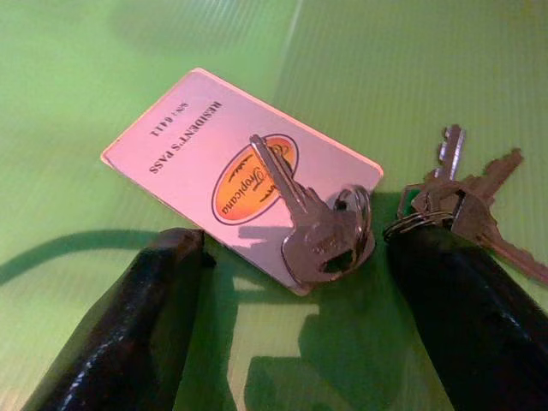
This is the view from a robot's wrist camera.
camera to the spot at 472,235 longer than camera to the spot at 24,168?

No.

From the camera, how far is the spot at 37,275? Measure in centimetres. Leave out the unit.

11

Determine whether the spot at 241,376 is positioned farther from the camera than the spot at 106,75.

No.

Depth reading at the spot at 104,186? Measure in centimetres. Leave out the unit.

12

Camera distance of the spot at 96,286? Measure in centimetres. Leave out the unit.

11

Let me check the distance from the spot at 37,275 to the spot at 104,186. Measure in centimetres. Leave out the unit.

4

